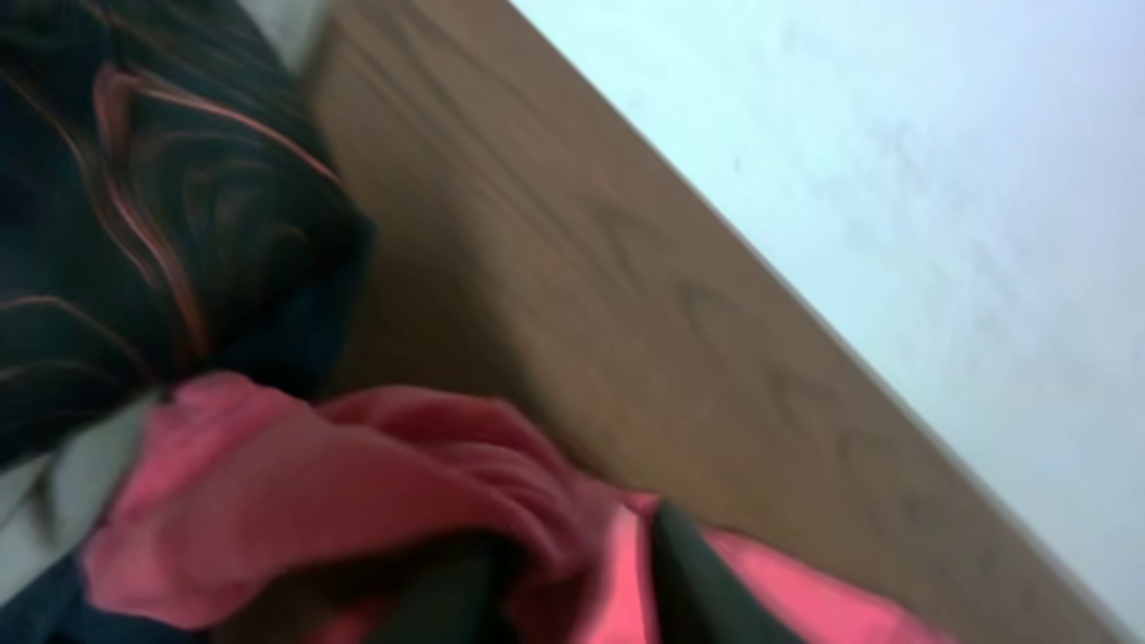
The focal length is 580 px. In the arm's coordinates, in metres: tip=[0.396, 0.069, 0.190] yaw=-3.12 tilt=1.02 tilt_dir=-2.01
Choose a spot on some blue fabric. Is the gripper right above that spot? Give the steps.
Blue fabric: pixel (49, 616)
Going straight down, the gripper lands at: (293, 554)
Error right in the image ~ -0.071 m
Error up in the image ~ -0.019 m
Image right, in the arm's axes = (cos(yaw), sin(yaw)) = (cos(-3.12), sin(-3.12)) = (-1.000, -0.022)
Image up, in the arm's axes = (-sin(yaw), cos(yaw)) = (0.022, -1.000)
Move = error right * image right + error up * image up = -0.071 * (-1.000, -0.022) + (-0.019) * (0.022, -1.000) = (0.071, 0.021) m
New position = tip + move = (0.396, 0.069) + (0.071, 0.021) = (0.467, 0.090) m
Distance to move = sqrt(0.071**2 + 0.021**2) = 0.074 m
Lined up (within 0.02 m)? 0.074 >= 0.02, so no
